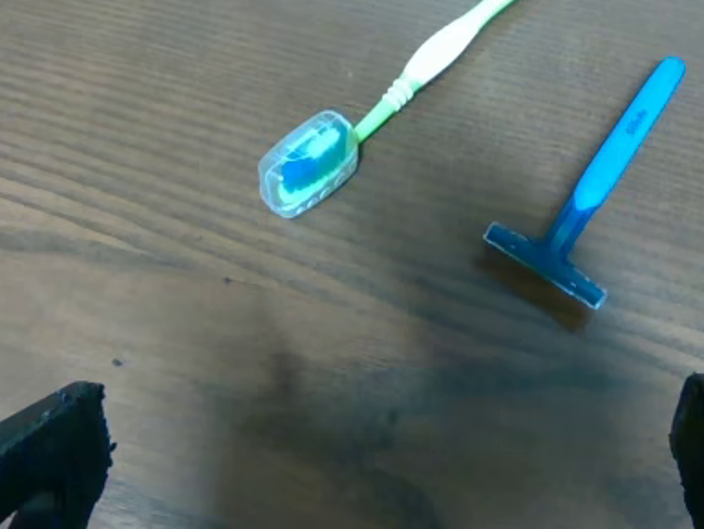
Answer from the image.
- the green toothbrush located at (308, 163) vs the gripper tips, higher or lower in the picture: higher
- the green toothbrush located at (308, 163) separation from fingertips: 11.3 centimeters
